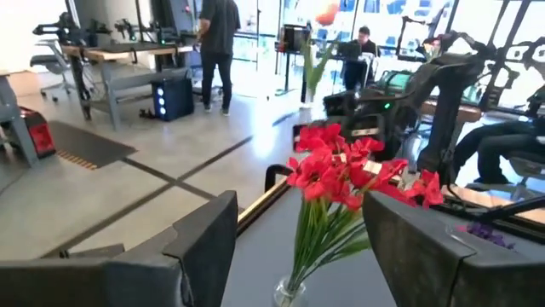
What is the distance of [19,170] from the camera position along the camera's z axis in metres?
2.215

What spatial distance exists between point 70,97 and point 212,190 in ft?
10.109

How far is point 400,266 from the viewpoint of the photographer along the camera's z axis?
3.15 inches

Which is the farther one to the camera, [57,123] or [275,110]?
[275,110]

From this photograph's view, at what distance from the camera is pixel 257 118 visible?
355.0 cm

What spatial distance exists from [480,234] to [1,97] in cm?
293.6

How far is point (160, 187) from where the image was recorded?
2.123 metres

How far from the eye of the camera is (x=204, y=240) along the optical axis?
0.231ft

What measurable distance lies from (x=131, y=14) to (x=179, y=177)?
8.547ft

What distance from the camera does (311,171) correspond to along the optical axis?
0.268m

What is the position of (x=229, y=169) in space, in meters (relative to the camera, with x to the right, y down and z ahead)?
(-0.400, 0.115, 2.417)

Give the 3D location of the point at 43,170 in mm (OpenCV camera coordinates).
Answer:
(-1904, 115, 2234)

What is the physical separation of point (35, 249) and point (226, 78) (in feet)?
8.101

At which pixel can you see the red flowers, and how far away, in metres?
(341, 166), 0.276 metres

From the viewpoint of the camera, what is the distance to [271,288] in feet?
1.694

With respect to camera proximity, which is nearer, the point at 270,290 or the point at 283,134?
the point at 270,290

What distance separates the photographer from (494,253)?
0.196ft

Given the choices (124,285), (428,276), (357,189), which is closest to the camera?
(124,285)
